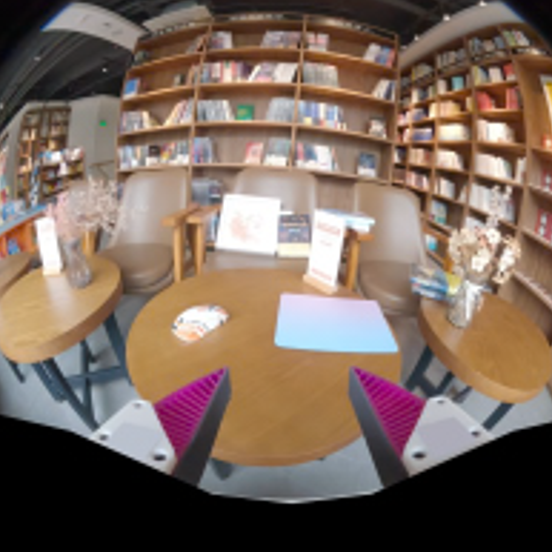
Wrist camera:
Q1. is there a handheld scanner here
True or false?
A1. false

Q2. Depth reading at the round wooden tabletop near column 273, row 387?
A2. approximately 0.382 m

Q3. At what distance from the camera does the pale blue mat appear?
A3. approximately 0.546 m

